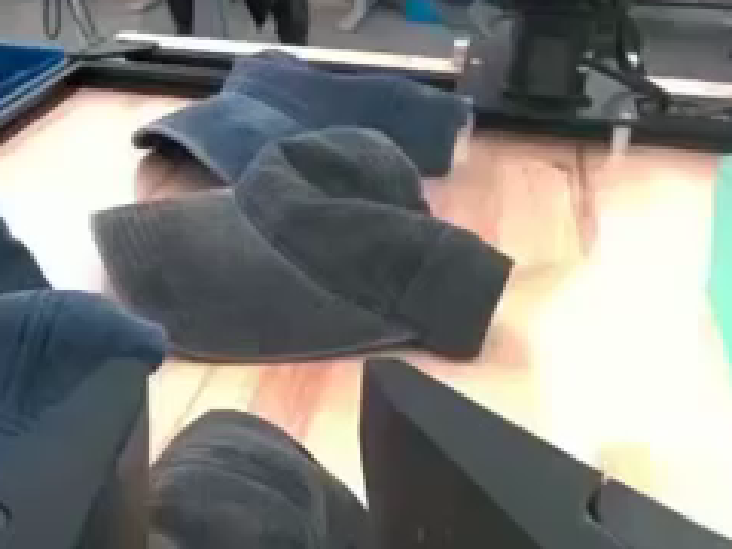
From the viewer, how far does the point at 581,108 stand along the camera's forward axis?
0.76m

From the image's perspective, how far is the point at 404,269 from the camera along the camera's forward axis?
0.46 m

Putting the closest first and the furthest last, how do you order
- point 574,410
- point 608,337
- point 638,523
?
point 638,523 < point 574,410 < point 608,337

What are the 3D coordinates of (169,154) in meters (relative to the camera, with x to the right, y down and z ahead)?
(-0.136, -0.083, 0.670)

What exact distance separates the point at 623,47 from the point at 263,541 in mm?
576

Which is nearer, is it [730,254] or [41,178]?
[730,254]

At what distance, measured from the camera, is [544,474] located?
0.263 ft

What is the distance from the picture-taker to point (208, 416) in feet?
1.12

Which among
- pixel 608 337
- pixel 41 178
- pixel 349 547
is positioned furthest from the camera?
pixel 41 178

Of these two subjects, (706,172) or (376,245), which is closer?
(376,245)

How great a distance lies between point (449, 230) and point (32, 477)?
398 mm

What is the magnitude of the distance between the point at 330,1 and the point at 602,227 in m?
4.20

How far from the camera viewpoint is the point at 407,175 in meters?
0.54

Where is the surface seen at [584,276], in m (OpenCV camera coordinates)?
(0.112, 0.000, 0.560)

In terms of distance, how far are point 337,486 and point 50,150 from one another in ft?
1.32

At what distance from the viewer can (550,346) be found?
0.49m

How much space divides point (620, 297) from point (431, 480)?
0.47m

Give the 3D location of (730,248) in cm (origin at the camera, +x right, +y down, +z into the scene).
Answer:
(16.9, -1.3, 51.1)

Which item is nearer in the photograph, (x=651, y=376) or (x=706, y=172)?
(x=651, y=376)

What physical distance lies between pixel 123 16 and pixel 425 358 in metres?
3.52

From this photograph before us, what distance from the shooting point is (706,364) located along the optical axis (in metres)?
0.49

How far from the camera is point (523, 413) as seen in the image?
1.438 ft

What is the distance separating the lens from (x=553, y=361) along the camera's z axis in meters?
0.48
